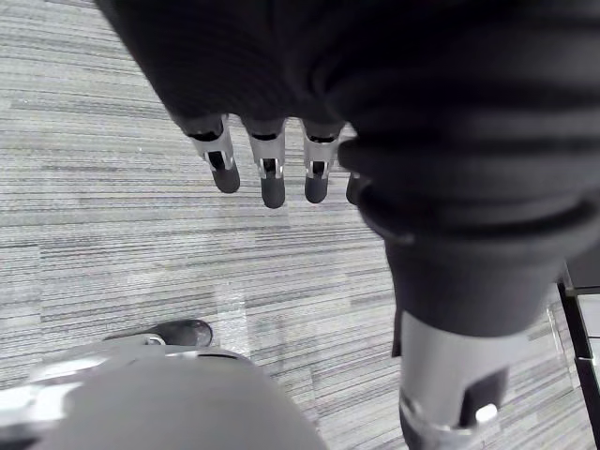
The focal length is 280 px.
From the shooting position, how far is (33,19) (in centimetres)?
49.5

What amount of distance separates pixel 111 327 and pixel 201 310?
139 mm

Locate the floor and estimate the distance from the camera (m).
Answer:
(95, 234), 0.486 m

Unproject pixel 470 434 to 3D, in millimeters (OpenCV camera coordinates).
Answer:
(49, 61, 89)

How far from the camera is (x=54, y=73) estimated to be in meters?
0.496

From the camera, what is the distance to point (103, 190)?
49.8 centimetres

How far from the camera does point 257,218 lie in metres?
0.580

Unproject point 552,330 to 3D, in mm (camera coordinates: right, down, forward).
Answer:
(790, 311, 939)

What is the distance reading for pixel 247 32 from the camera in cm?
6.0

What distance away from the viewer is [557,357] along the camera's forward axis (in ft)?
3.022

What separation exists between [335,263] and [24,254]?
0.541 m

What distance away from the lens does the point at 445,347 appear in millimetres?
74

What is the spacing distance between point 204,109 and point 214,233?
0.475 metres

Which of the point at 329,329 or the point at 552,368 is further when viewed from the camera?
the point at 552,368

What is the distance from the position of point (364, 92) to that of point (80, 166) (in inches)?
23.56

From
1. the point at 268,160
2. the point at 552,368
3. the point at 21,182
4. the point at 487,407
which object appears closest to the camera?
the point at 487,407

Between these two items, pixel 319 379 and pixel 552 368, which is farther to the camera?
pixel 552 368

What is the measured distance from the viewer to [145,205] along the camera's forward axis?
0.515 metres
